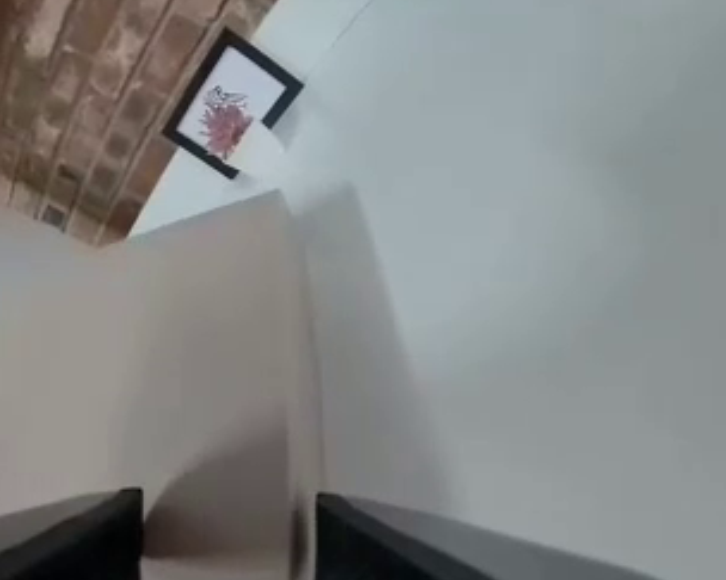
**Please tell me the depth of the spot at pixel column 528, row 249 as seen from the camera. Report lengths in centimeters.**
Estimated at 15.4 centimeters.

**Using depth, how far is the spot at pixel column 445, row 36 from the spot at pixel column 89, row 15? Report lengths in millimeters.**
That's roughly 447 millimeters.

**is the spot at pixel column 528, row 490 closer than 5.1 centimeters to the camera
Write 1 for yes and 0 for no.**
0

